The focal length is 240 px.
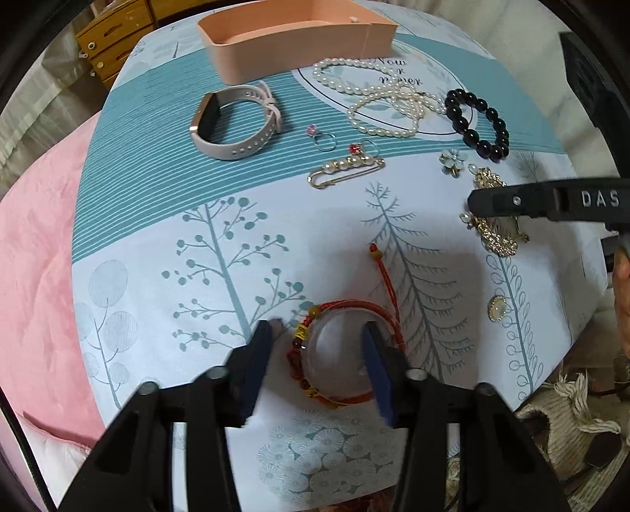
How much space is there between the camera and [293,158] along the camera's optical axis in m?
0.146

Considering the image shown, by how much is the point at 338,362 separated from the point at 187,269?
0.101 metres

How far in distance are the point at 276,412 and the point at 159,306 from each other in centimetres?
9.3

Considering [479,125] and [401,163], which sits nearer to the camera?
[401,163]

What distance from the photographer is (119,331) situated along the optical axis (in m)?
0.118

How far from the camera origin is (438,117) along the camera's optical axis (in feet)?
0.545

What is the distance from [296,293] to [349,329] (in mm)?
35

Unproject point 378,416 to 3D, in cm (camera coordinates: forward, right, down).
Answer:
(12.0, 3.9, 8.9)

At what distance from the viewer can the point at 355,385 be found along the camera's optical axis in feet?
0.394

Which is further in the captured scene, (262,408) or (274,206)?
(274,206)

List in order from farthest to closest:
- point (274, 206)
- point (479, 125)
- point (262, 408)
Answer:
point (479, 125)
point (274, 206)
point (262, 408)

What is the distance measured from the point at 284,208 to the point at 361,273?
0.058 meters

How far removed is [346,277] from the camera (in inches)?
5.28

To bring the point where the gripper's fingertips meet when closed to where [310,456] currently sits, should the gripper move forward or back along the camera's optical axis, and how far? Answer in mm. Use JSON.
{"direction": "back", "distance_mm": 18}

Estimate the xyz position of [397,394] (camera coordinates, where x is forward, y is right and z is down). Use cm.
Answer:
(6.9, 2.8, 4.2)

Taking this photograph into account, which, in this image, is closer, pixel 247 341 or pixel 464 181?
pixel 247 341

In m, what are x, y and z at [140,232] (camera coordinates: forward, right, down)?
(0.131, -0.115, -0.023)

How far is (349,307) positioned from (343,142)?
110 millimetres

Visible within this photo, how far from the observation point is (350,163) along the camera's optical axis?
14.3 cm

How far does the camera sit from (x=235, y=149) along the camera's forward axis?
0.132m

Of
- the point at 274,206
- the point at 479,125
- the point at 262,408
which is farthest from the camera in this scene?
the point at 479,125

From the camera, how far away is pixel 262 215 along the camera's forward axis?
0.138 m

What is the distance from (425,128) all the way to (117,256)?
0.834 ft

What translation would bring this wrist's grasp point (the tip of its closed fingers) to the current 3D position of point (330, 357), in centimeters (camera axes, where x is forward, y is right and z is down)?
(-0.8, 0.9, 1.3)

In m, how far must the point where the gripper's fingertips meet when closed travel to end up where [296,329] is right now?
0.010

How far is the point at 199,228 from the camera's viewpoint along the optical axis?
0.134 m

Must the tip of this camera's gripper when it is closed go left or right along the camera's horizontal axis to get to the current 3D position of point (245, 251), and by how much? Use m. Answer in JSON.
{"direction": "left", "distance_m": 0.038}
